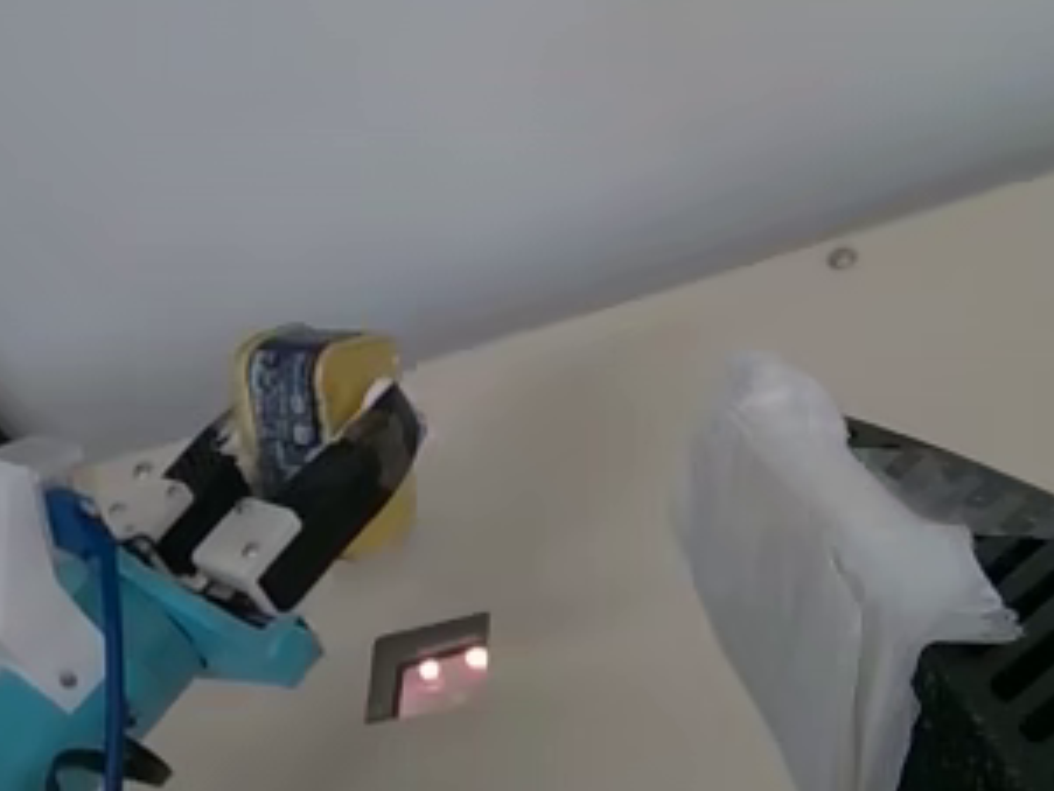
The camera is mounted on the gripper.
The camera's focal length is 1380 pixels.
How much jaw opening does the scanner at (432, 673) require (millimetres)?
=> 59 mm
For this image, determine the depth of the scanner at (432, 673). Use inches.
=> 25.9 in
